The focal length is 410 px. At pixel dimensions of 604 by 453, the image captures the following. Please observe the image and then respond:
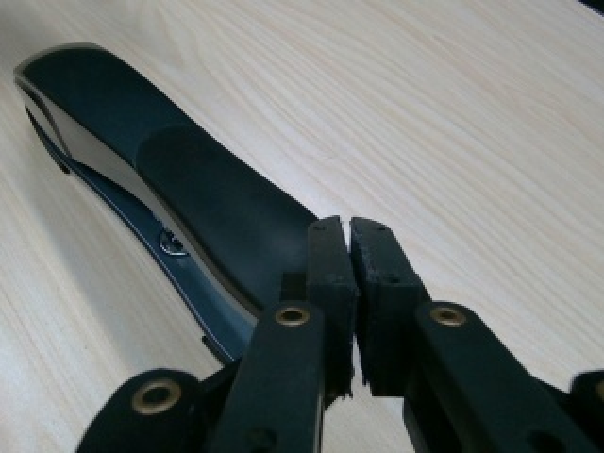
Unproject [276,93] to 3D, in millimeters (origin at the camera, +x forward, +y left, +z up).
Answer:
(290, 18, 94)

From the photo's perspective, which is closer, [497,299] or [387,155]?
[497,299]

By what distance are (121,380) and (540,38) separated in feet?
1.35

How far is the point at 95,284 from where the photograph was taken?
211 millimetres

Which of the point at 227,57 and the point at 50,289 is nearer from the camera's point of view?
the point at 50,289

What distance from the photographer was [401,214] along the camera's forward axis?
249 mm

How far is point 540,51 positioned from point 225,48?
0.27 metres

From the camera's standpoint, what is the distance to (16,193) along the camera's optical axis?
23.2cm

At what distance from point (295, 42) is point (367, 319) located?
290 mm

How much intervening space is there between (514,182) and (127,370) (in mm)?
256

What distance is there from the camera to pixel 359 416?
0.19 meters

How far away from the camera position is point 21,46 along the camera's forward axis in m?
0.29

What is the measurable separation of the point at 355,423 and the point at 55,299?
158 mm

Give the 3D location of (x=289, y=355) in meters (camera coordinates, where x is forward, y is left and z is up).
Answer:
(0.063, 0.002, -0.020)

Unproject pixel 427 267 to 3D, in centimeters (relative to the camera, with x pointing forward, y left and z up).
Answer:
(23.3, -7.2, -2.3)

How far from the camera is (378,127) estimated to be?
283mm

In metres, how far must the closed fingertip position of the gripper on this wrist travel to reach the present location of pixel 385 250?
0.02

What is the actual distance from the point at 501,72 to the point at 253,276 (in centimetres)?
30.6

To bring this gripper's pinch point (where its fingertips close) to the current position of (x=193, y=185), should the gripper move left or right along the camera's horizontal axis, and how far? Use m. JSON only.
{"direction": "left", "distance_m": 0.051}

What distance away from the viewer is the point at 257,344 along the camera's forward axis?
6.5cm

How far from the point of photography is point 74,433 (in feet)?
0.58

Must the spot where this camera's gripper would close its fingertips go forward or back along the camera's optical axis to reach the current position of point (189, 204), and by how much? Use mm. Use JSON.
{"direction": "forward", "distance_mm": 36}

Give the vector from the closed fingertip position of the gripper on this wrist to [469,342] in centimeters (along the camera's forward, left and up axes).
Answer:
(-4.8, -1.6, -1.2)

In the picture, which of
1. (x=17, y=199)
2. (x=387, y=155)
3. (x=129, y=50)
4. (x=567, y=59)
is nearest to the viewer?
(x=17, y=199)

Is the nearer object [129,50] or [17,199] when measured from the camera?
[17,199]

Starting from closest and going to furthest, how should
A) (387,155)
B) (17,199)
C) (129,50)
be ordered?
1. (17,199)
2. (387,155)
3. (129,50)

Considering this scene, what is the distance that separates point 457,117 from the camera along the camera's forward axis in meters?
0.29
